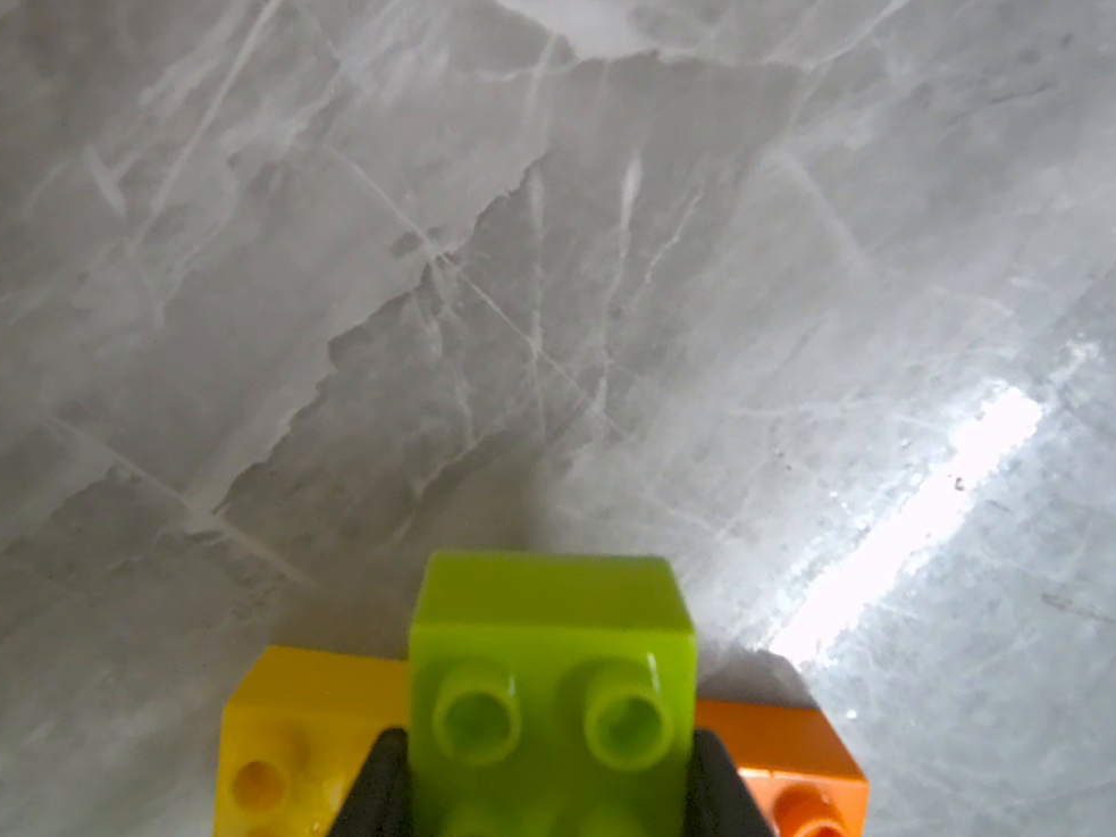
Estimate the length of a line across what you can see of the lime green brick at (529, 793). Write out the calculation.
Actual size ≈ 3.0 cm
Endpoints: (414, 793), (682, 793)
Apparent size = 682 - 414 = 268 px
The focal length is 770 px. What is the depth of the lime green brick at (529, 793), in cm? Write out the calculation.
Distance = focal length · actual size / apparent size = 770 · 3.0 / 268 = 8.6 cm
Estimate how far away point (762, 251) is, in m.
0.126
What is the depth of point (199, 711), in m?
0.131
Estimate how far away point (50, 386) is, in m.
0.127
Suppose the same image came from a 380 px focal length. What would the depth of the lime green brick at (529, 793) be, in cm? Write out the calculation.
Distance = focal length · actual size / apparent size = 380 · 3.0 / 268 = 4.3 cm
